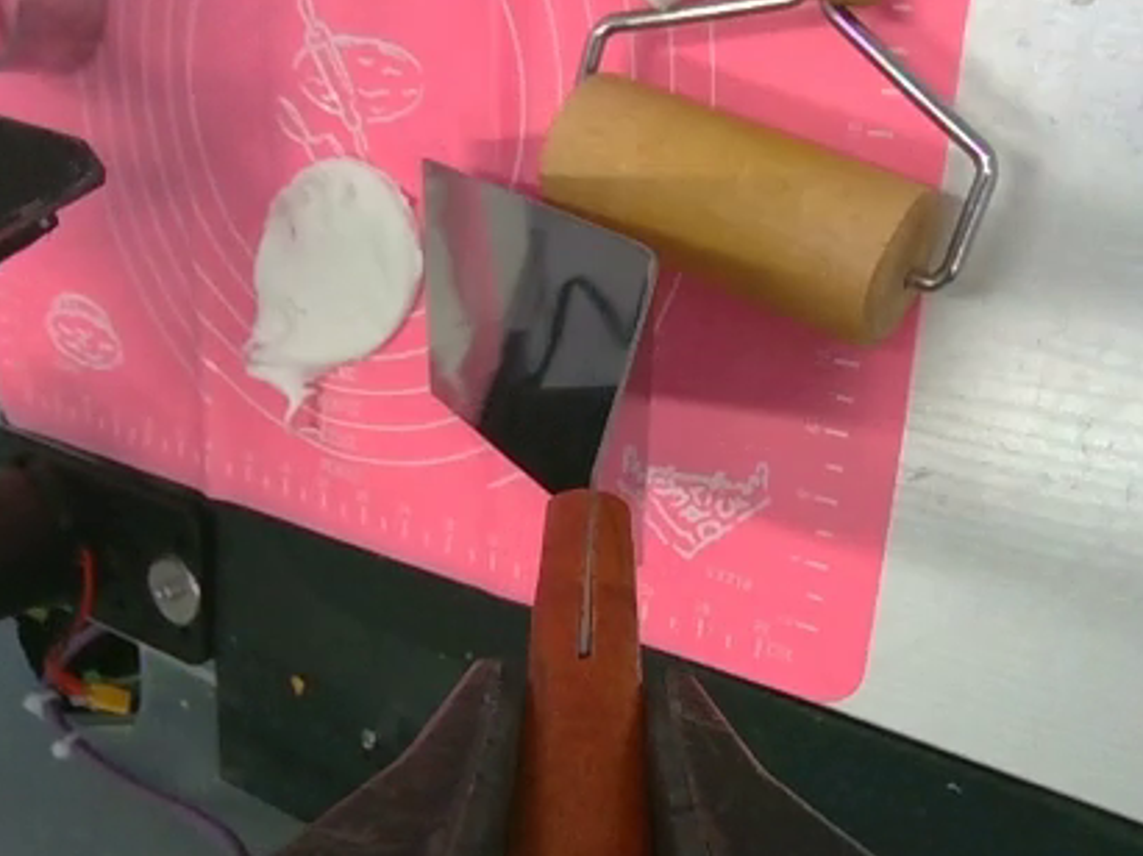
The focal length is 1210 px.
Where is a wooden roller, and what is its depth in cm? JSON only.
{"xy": [766, 212], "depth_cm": 27.6}
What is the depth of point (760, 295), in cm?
28.9
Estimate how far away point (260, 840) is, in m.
0.517
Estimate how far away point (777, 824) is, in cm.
9.2
